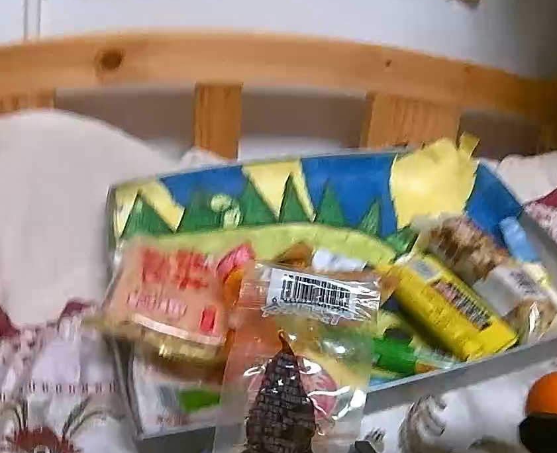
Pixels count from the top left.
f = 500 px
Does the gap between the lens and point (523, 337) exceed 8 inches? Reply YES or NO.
YES.

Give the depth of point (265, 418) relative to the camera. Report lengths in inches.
Roughly 5.5 inches.

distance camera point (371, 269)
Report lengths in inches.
Roughly 14.2 inches.

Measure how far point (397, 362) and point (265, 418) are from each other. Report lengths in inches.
Roughly 6.7 inches.

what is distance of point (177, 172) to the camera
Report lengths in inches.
Roughly 16.7 inches.

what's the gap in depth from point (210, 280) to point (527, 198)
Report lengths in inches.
Roughly 5.9 inches.

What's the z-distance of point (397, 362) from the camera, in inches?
Roughly 11.4 inches.

